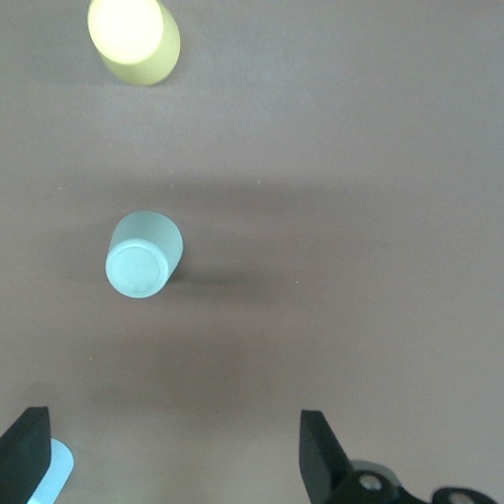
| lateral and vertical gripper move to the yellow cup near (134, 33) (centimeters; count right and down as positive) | (-4.2, -21.6) |
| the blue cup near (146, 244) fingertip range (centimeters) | 22.7 |
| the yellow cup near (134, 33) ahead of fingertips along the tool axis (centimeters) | 18.2 |
